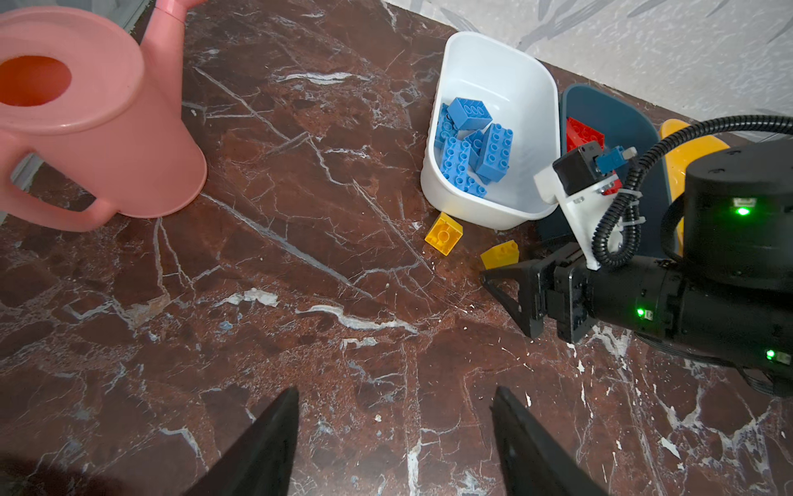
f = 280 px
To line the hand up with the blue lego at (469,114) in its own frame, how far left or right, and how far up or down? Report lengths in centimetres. 9.8 centimetres to the right; 6.8 centimetres up
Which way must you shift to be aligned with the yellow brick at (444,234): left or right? right
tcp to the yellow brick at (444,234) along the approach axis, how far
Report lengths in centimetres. about 23.1 centimetres
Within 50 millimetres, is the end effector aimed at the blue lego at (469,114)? no
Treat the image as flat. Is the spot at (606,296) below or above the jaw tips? above
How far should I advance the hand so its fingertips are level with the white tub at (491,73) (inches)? about 16.0 inches
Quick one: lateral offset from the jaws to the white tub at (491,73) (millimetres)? 143 millimetres to the right
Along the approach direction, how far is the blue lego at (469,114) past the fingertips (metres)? about 0.329 metres
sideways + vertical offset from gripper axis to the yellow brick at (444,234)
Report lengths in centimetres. 5.9 centimetres to the right; 4.6 centimetres down
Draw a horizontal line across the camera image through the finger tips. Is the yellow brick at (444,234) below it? no
